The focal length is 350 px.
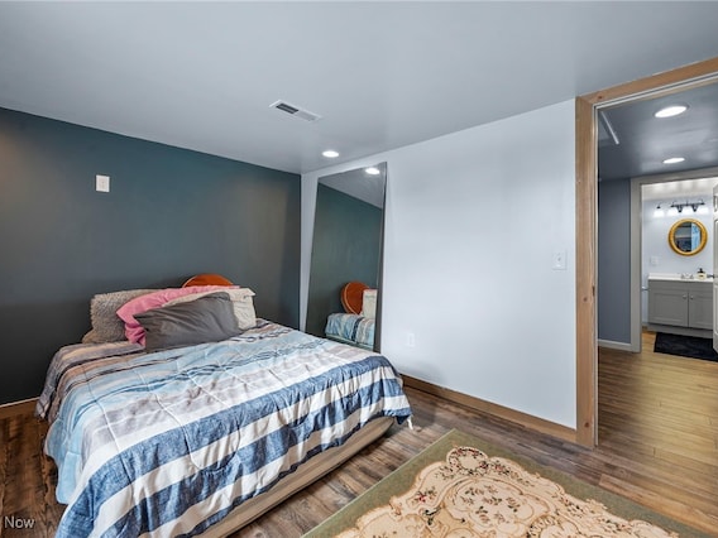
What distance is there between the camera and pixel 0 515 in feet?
5.08

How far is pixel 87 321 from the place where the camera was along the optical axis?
2776 millimetres

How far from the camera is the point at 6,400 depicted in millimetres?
2504

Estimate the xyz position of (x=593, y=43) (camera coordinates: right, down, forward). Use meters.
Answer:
(1.10, -1.06, 1.59)

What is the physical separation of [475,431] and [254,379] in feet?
4.87

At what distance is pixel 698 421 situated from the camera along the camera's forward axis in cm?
235

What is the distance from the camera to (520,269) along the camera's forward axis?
236 centimetres

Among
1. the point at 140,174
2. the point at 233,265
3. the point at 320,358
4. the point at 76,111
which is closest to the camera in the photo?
the point at 320,358

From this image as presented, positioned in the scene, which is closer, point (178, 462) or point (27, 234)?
point (178, 462)

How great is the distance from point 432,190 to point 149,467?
2516mm

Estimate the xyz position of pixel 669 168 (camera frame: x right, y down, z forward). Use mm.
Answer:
(3434, -1110, 3721)

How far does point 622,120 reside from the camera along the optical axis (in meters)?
2.46

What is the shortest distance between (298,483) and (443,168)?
93.4 inches

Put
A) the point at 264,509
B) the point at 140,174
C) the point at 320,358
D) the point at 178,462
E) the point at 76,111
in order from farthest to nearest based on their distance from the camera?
the point at 140,174
the point at 76,111
the point at 320,358
the point at 264,509
the point at 178,462

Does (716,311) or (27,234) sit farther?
(716,311)

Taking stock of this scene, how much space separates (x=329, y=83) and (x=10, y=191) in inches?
91.9

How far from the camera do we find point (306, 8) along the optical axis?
1400mm

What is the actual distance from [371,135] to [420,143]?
444 mm

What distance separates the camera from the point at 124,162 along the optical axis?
2.91 m

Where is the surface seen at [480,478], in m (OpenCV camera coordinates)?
(0.63, 1.07, 1.75)

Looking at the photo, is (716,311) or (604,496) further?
(716,311)

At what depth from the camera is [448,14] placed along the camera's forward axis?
1418 millimetres

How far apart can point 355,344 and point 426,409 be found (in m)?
1.06
